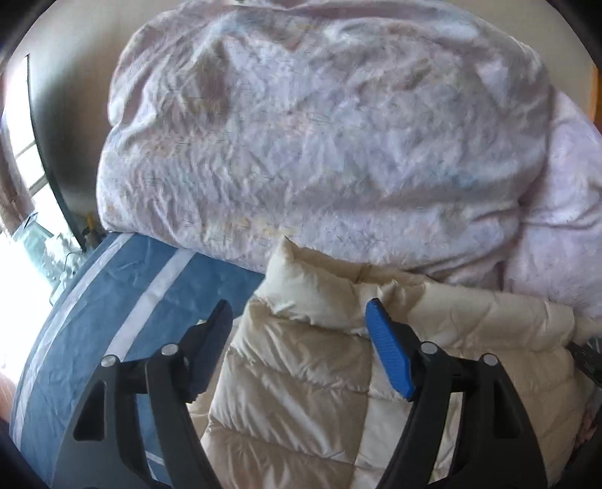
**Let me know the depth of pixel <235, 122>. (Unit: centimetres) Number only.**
20.1

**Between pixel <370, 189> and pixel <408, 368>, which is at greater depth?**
pixel <370, 189>

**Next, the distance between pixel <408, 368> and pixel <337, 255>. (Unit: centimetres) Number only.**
15.8

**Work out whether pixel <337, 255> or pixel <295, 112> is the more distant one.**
pixel <337, 255>

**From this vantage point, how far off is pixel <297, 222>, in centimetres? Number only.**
23.0

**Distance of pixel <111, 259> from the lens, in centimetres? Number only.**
26.0

